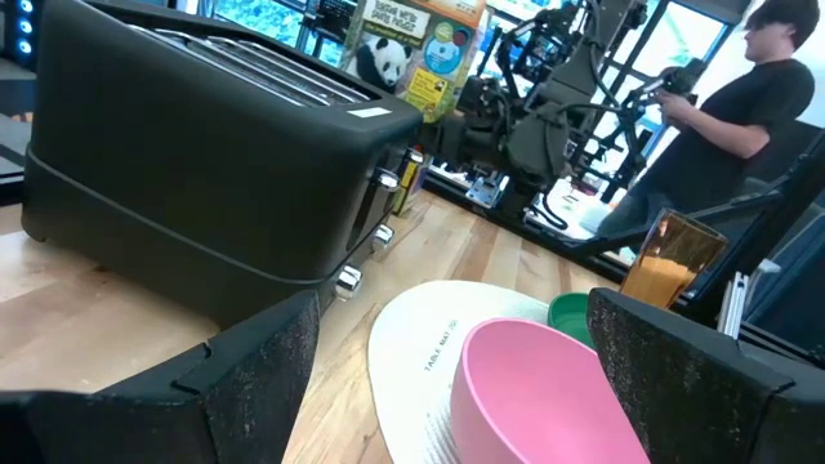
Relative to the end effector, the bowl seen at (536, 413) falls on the right.
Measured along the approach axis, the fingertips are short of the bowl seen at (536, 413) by 15.8 centimetres.
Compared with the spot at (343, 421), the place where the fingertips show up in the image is higher.
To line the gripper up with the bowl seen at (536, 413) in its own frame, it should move 8.2 centimetres right and 18.2 centimetres down.
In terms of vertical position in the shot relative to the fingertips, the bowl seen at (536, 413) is further down.
